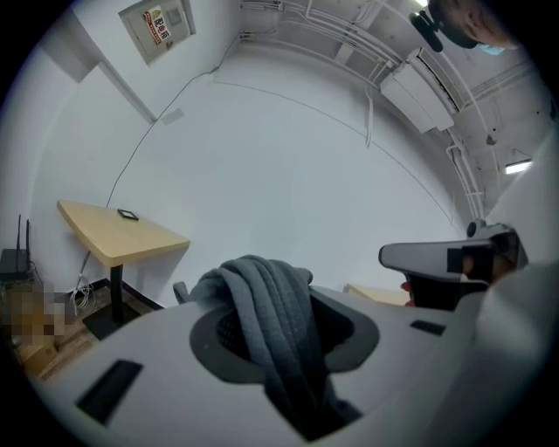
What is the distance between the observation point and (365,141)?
0.95m

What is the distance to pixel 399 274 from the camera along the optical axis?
3.275 feet

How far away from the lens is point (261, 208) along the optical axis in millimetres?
799

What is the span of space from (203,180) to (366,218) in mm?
1199

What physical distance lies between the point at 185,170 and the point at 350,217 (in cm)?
119.1

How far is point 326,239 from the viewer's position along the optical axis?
86.6cm

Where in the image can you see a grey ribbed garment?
[271, 323]

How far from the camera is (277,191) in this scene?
0.82m

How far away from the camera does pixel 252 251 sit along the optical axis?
2.581ft

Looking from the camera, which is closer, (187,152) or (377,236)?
(187,152)

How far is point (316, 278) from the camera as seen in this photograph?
2.798 feet

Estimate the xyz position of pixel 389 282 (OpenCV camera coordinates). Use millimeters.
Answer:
(1035, 561, 975)

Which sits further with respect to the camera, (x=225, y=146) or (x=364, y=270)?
(x=364, y=270)

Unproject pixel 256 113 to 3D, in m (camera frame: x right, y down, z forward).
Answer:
(-0.180, -0.810, 0.798)

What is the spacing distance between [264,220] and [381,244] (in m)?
0.98

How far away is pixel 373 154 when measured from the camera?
0.96m

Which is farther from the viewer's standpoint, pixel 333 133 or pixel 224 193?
pixel 333 133

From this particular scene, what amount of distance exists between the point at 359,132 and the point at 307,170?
2.302ft
